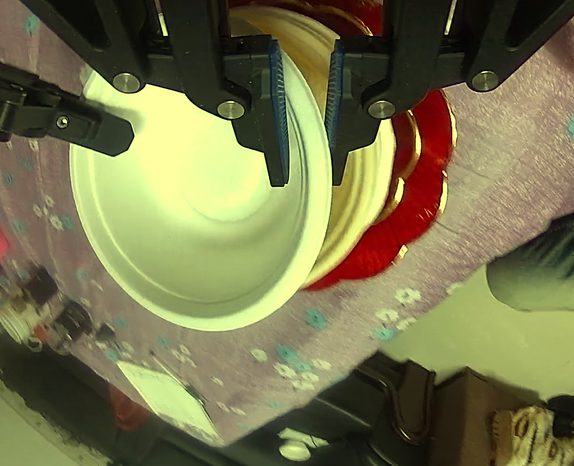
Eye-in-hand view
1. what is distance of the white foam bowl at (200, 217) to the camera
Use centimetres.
15.8
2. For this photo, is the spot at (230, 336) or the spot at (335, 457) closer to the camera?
spot at (230, 336)
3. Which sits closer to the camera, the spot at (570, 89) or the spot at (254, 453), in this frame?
spot at (570, 89)
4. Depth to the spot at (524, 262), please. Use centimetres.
38.7
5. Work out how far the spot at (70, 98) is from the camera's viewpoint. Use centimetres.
10.7
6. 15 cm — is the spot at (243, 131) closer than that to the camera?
yep
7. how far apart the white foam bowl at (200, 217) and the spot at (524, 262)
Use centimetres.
43.4
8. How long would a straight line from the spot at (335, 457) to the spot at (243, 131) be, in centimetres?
139.7
